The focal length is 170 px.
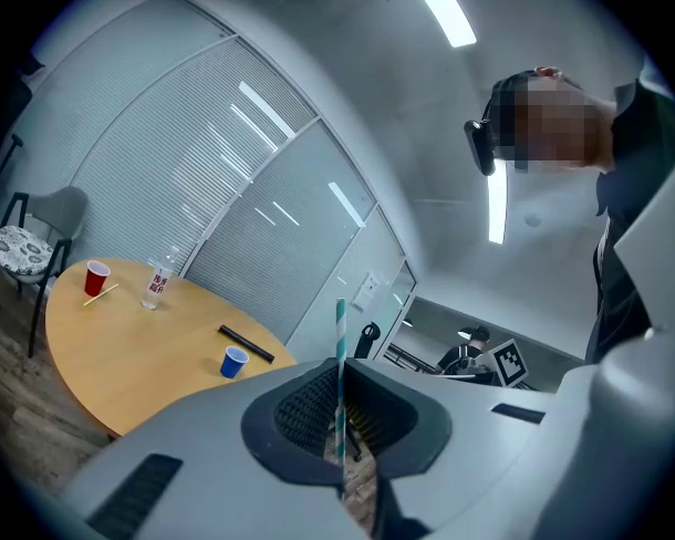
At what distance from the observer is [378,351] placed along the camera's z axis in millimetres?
2777

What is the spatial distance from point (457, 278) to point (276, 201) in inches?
125.08

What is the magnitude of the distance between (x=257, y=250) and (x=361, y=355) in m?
1.273

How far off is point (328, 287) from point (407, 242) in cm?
153.0

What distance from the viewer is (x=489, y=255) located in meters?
2.361

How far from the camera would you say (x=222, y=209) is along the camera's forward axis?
0.976 m

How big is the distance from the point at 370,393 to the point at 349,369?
2.3 centimetres

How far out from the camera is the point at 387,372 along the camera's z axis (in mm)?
87

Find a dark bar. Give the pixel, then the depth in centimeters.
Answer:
(246,344), 60.8 centimeters

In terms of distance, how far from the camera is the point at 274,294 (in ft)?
4.463

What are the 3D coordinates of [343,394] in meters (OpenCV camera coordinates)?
(0.004, 0.085, 0.097)

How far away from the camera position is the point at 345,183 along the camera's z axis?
61.19 inches

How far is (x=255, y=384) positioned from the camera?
2.71 inches

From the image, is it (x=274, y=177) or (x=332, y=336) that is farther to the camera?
(x=332, y=336)

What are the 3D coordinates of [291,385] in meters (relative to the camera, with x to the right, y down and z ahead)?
(-0.023, 0.057, 0.071)

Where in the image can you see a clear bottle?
[154,283]

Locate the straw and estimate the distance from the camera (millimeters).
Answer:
(340, 356), 101 millimeters

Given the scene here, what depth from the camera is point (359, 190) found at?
1681mm

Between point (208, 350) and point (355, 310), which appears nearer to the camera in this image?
point (208, 350)

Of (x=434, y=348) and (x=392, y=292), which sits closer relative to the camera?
(x=392, y=292)
